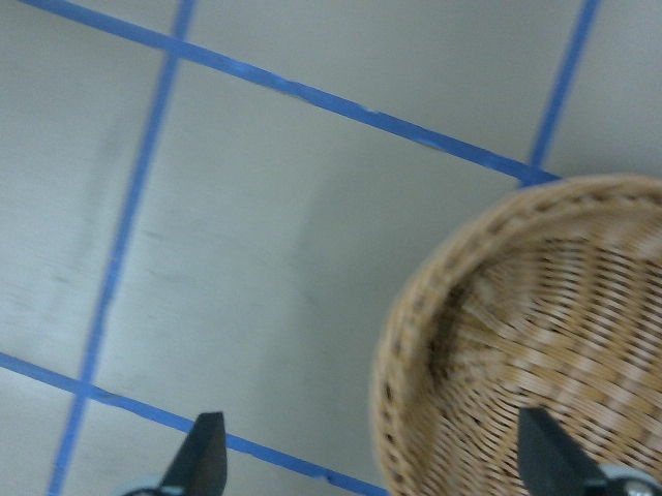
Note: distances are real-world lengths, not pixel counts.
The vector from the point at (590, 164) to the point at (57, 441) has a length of 15.9 inches.
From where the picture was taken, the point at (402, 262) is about 12.3 inches away.
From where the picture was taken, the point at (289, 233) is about 12.3 inches away.
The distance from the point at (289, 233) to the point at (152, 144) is 4.1 inches.
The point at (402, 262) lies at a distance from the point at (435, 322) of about 1.7 inches.
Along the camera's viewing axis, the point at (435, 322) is 12.2 inches out.
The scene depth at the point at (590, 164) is 11.9 inches.
